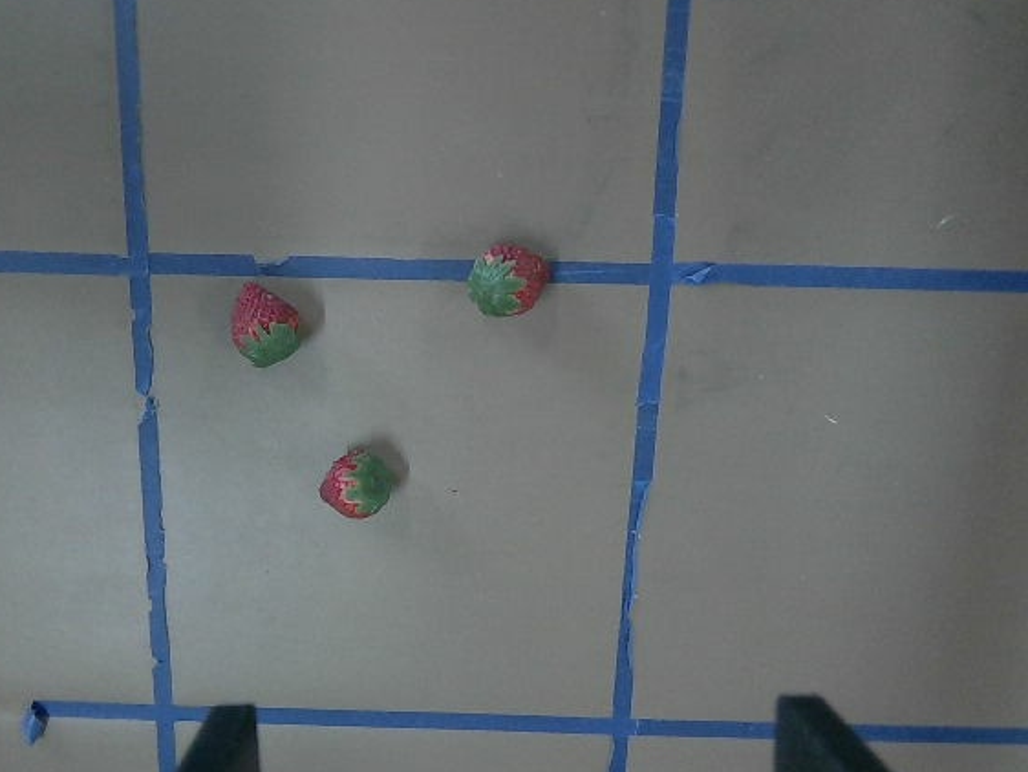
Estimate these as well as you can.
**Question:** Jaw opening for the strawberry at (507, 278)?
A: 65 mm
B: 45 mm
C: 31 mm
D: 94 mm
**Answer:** C: 31 mm

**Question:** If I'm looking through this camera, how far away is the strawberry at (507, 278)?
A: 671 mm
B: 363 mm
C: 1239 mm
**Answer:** B: 363 mm

